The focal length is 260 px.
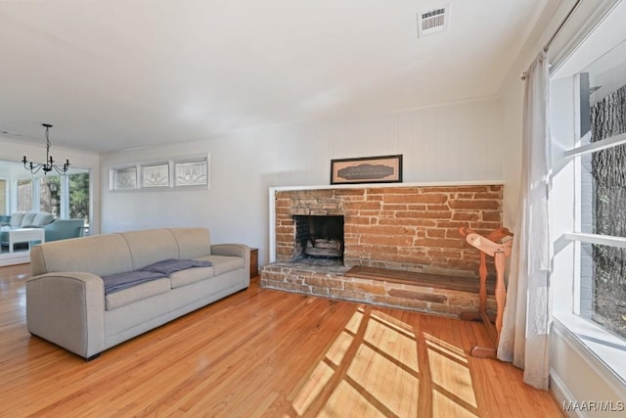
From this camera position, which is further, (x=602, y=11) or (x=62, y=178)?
(x=62, y=178)

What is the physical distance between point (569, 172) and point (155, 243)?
12.8 ft

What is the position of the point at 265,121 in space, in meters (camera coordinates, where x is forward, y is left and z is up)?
(4.11, 0.74, 1.36)

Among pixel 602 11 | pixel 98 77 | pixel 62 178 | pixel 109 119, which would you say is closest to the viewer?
pixel 602 11

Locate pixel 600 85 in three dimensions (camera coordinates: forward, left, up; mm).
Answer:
(1508, -1642, 705)

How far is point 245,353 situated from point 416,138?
3186mm

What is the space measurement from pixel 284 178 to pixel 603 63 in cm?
357

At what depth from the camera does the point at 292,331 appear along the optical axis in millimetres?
2461

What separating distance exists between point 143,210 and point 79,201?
222cm

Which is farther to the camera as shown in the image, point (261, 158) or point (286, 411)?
point (261, 158)

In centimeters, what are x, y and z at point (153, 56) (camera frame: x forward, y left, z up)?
(226, 137, 131)

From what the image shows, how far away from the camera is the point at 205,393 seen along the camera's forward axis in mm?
1659

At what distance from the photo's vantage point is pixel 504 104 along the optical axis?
2.95 meters

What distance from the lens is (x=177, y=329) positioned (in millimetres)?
2537

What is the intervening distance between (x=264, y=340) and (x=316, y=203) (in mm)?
2068

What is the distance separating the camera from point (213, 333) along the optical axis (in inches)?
95.9

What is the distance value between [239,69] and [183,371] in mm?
2563

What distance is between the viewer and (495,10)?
5.70ft

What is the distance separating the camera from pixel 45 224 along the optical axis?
5910mm

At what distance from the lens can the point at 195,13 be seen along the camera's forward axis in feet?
5.74

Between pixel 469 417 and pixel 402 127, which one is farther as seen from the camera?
pixel 402 127

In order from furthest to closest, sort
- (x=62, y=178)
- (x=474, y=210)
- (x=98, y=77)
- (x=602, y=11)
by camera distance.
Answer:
(x=62, y=178), (x=474, y=210), (x=98, y=77), (x=602, y=11)

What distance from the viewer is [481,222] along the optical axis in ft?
10.1
